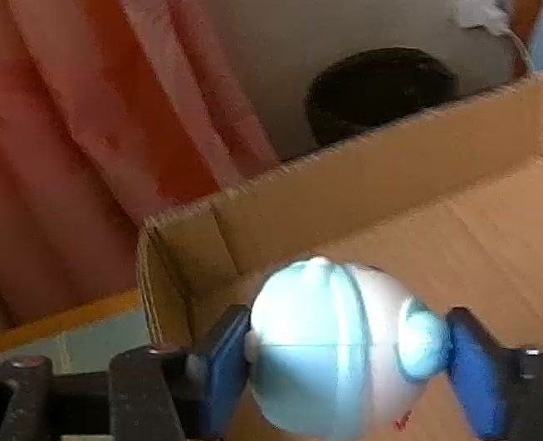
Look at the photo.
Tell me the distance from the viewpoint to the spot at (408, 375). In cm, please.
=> ~13.0cm
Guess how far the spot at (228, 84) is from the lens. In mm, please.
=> ~793mm
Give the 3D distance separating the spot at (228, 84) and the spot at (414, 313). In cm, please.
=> ~69.3cm
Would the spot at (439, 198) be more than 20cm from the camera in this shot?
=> Yes
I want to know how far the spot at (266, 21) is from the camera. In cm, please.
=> ~99.9cm
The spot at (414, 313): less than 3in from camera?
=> No
